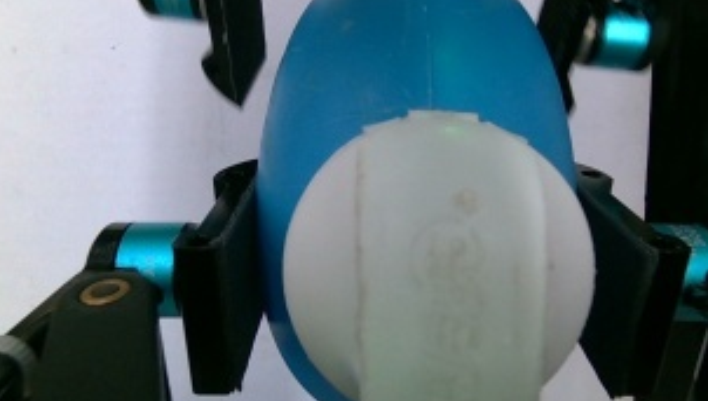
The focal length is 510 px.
deeper object, the cap @ 439,282 vs the point at 162,245	the point at 162,245
farther from lens, the point at 685,83 or the point at 287,120	the point at 685,83
farther of the point at 664,92 and the point at 305,134	the point at 664,92
depth to the point at 343,83	3 inches
depth reading for the point at 261,99	14 inches
the point at 261,99–the point at 162,245 distance	12 inches
